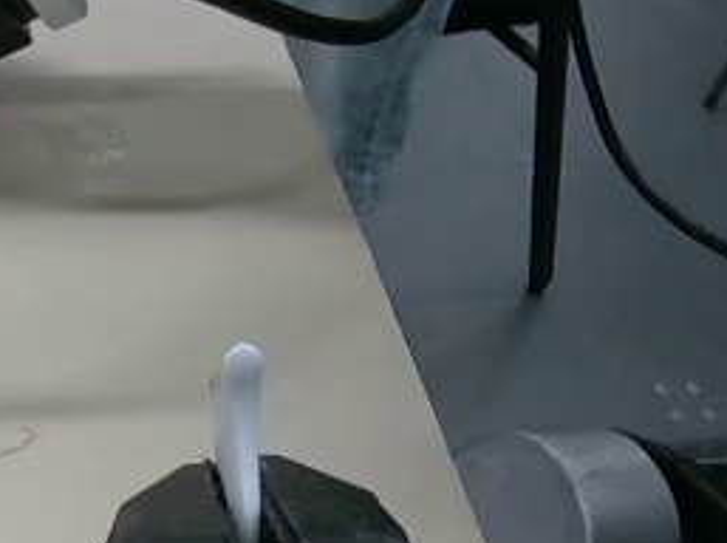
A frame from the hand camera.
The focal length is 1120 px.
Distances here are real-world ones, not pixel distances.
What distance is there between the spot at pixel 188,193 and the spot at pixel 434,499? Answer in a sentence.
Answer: The actual distance between the spot at pixel 188,193 and the spot at pixel 434,499 is close to 10.9 cm.
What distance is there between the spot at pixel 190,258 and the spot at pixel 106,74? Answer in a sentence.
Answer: The actual distance between the spot at pixel 190,258 and the spot at pixel 106,74 is close to 8.4 cm.
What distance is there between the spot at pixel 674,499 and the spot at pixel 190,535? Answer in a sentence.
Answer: The actual distance between the spot at pixel 674,499 and the spot at pixel 190,535 is close to 36.4 cm.
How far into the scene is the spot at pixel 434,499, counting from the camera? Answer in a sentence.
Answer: The spot at pixel 434,499 is at a depth of 24.8 cm.
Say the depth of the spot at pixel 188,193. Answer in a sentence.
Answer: The camera sees the spot at pixel 188,193 at a depth of 30.3 cm.
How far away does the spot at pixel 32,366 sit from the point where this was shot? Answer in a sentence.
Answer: The distance between the lens and the spot at pixel 32,366 is 24.4 cm.
